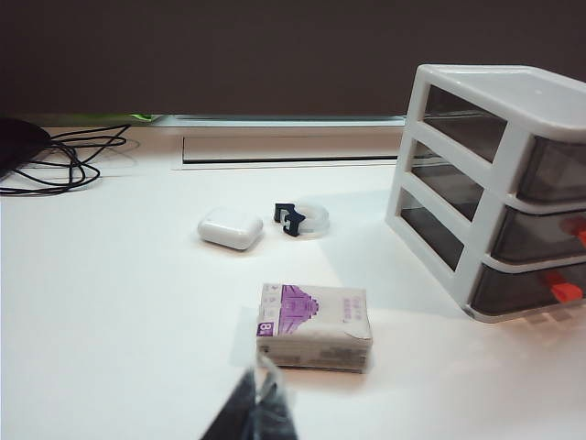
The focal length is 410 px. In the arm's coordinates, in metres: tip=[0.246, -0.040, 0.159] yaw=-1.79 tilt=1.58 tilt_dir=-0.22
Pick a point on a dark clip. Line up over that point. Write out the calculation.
Dark clip: pixel (301, 219)
Spot straight below the gripper: below the image
Gap right in the image ≈ 0.013 m
Gap up in the image ≈ 0.293 m
Image right, in the arm's axes = (cos(yaw), sin(yaw)) = (cos(-1.79), sin(-1.79)) = (-0.217, -0.976)
Image up, in the arm's axes = (-sin(yaw), cos(yaw)) = (0.976, -0.217)
Move = gap right * image right + gap up * image up = 0.013 * (-0.217, -0.976) + 0.293 * (0.976, -0.217) = (0.283, -0.076) m
New position = tip + move = (0.246, -0.040) + (0.283, -0.076) = (0.529, -0.116) m
Length of the move = sqrt(0.283^2 + (-0.076)^2) = 0.293 m
Lined up to begin with (within 0.02 m)? 0.293 >= 0.02, so no
